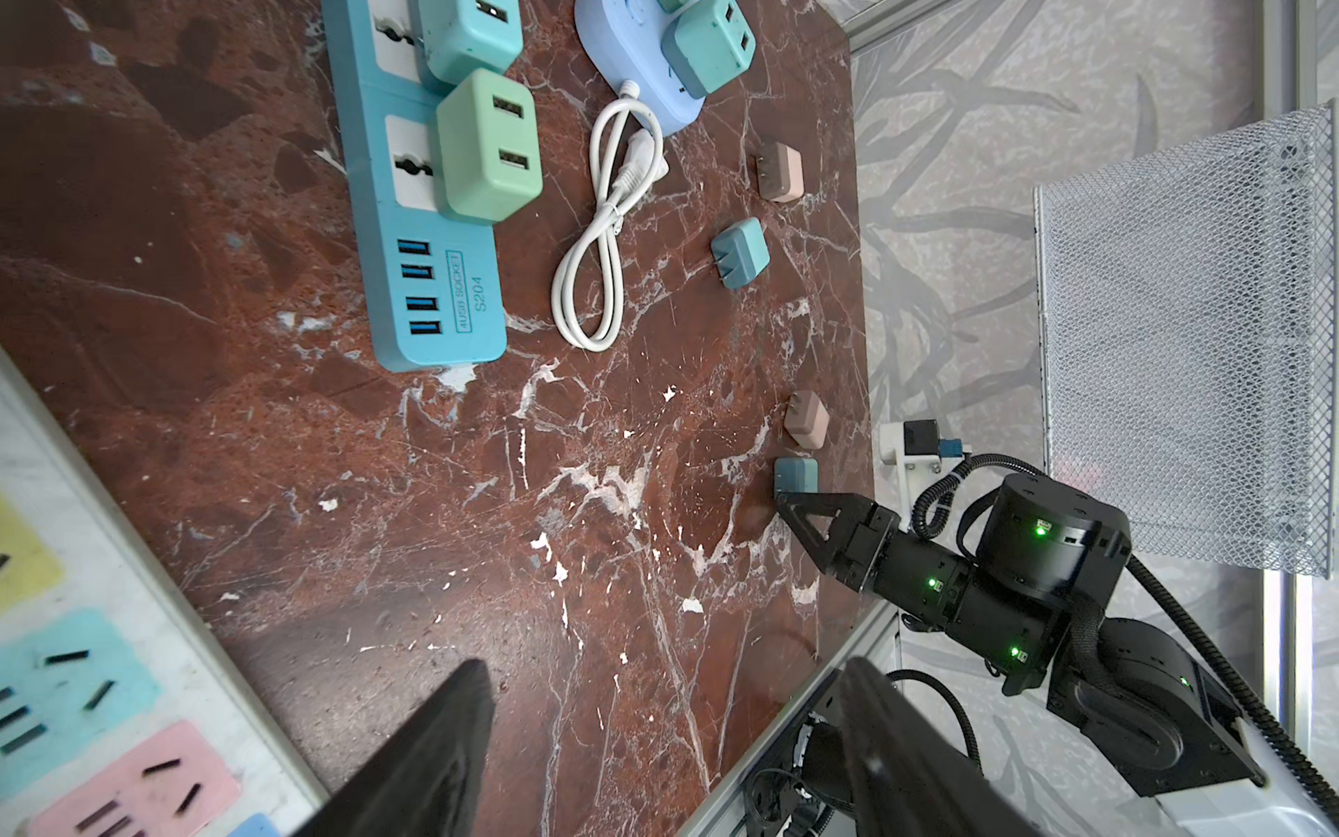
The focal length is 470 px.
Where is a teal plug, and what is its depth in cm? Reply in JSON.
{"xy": [471, 30], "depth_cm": 17.2}
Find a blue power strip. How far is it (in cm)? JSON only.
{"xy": [429, 257], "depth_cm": 20.2}
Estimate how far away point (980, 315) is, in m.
0.61
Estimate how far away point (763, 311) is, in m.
0.46
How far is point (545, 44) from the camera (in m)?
0.28
